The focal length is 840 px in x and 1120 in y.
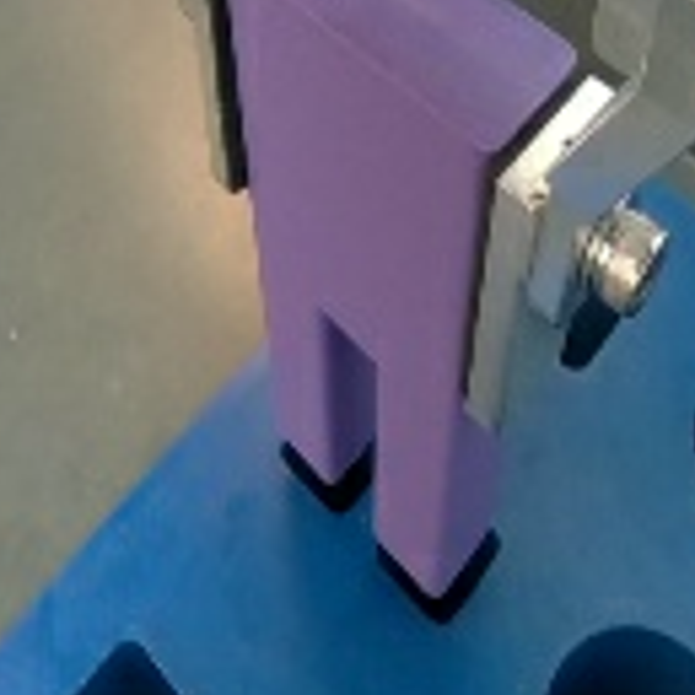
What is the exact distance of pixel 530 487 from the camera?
0.204 meters

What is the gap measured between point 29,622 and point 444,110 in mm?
142

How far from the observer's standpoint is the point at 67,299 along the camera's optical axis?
308mm

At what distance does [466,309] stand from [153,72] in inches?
10.61

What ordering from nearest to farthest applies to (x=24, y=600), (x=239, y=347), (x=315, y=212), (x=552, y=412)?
(x=315, y=212) → (x=552, y=412) → (x=24, y=600) → (x=239, y=347)

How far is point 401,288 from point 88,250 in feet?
0.696

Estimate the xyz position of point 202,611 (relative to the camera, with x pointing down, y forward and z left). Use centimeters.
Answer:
(4.7, 19.5, 3.4)

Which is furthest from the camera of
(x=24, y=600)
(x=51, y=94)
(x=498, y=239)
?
(x=51, y=94)

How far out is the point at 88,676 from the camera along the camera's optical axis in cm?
18.9

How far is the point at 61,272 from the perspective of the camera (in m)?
0.314

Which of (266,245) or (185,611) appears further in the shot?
(185,611)

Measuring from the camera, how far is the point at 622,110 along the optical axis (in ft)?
0.333

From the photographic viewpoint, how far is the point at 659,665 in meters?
0.192

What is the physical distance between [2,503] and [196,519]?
0.323ft

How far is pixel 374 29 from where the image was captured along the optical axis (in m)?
0.119

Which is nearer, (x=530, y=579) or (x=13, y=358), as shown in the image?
(x=530, y=579)

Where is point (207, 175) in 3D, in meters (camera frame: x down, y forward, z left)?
(-0.050, 0.332, 0.055)

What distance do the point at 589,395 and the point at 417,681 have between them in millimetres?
72

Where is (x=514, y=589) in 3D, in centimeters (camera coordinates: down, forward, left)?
(4.2, 19.2, -3.8)

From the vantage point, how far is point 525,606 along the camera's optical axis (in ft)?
0.624

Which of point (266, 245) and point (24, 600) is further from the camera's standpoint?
point (24, 600)

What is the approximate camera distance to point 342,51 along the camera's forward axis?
0.120 m
